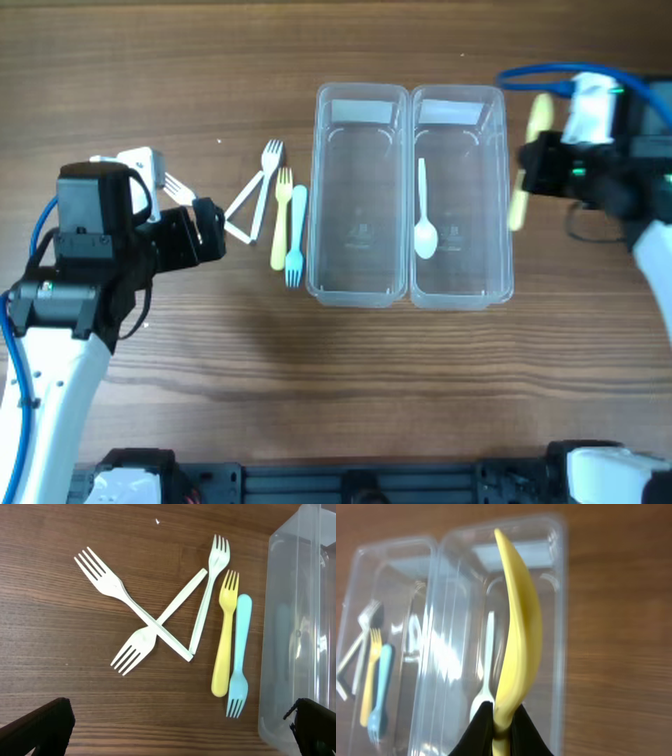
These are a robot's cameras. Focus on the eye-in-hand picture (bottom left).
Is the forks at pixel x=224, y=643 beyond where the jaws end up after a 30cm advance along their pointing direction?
no
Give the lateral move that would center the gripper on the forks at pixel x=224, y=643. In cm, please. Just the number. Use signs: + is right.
5.0
